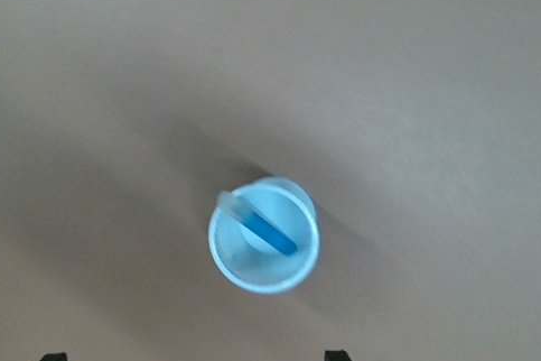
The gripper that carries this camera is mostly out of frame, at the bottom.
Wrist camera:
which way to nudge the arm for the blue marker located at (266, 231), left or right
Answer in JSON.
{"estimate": "right"}
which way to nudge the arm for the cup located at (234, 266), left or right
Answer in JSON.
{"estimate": "right"}
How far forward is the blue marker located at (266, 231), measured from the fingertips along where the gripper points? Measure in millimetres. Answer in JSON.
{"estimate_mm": 213}
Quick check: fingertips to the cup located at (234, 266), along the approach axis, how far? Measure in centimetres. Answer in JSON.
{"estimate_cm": 20.6}
